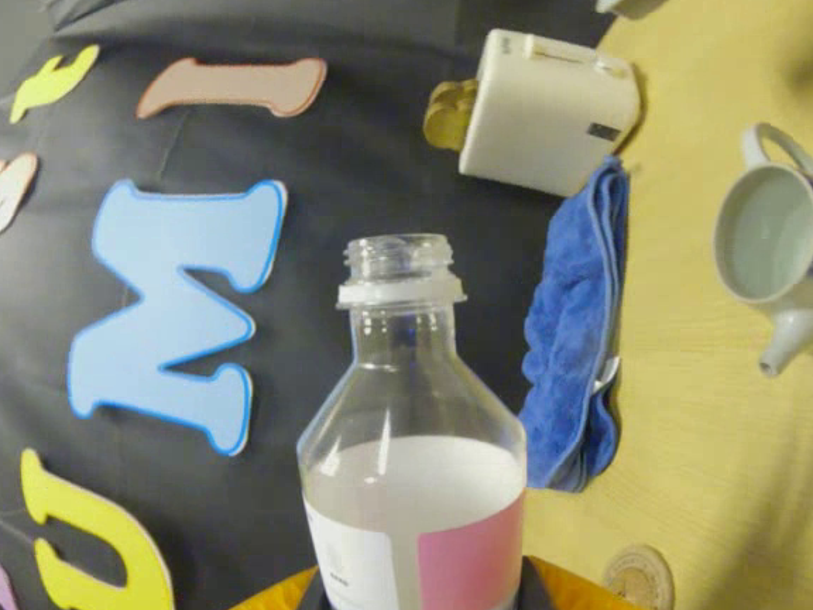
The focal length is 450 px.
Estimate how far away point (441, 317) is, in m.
0.10
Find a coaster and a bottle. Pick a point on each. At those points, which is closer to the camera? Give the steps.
Coaster: at (640, 579), depth ≈ 24.7 cm
Bottle: at (412, 489), depth ≈ 9.3 cm
Compare the depths: 9.3 < 24.7
Answer: bottle
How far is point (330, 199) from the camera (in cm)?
53.6
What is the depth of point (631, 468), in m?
0.31
